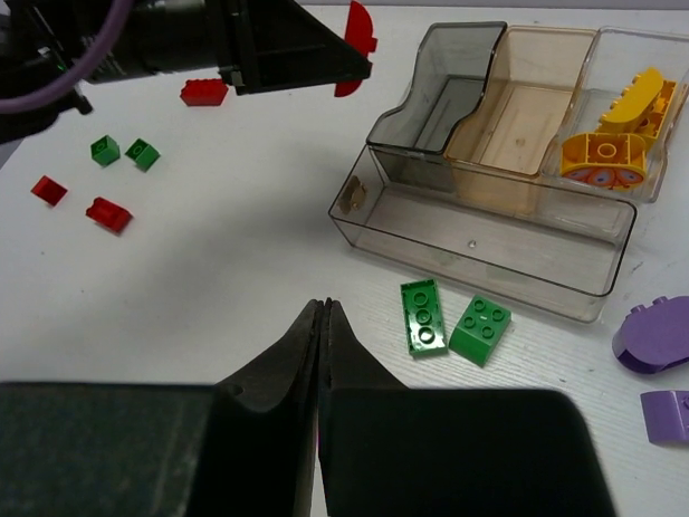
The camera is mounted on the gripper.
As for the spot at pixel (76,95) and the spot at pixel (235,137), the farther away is the spot at pixel (235,137).
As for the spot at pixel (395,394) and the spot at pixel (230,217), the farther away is the spot at pixel (230,217).
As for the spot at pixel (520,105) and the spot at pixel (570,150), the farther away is the spot at pixel (520,105).
